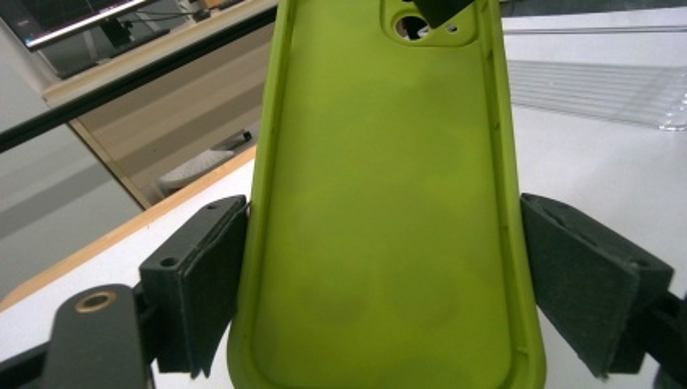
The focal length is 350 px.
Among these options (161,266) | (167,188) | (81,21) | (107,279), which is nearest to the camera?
(161,266)

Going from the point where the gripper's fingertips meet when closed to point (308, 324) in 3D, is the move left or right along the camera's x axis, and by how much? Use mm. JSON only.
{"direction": "left", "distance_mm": 18}

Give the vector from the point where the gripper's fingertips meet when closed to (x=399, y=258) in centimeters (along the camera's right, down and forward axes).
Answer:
(0.4, 0.9, -2.4)

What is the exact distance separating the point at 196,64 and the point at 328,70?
4.579 ft

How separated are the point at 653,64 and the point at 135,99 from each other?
140.3 centimetres

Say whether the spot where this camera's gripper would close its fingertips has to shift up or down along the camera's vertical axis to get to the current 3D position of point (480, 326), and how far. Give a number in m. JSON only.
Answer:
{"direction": "down", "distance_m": 0.024}

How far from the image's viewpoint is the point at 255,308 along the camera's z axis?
85 mm

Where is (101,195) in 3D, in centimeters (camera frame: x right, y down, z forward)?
(-88.6, 0.3, 127.3)

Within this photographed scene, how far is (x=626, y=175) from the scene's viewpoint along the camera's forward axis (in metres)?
0.232

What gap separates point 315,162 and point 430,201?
0.108ft

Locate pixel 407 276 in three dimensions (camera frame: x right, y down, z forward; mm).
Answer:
(16, 20, 88)

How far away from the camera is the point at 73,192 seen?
1222 mm

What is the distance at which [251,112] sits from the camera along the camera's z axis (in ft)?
4.905

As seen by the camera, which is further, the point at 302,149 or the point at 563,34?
the point at 563,34

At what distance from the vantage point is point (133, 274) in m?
0.342

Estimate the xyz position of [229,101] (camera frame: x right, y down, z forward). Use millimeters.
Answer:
(-467, -379, 1427)

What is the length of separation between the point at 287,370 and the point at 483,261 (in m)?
0.054

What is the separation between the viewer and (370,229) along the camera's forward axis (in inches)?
3.62

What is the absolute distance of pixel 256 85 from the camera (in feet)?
4.803

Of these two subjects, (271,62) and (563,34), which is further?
(563,34)

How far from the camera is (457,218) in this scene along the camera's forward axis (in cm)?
9.2

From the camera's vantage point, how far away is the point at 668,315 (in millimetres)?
60

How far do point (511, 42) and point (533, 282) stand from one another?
48.7cm

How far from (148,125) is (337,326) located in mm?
1446

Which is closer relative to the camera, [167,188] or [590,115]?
[590,115]

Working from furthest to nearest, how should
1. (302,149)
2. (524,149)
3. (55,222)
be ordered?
(55,222) → (524,149) → (302,149)

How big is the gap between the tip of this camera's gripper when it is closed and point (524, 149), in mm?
229
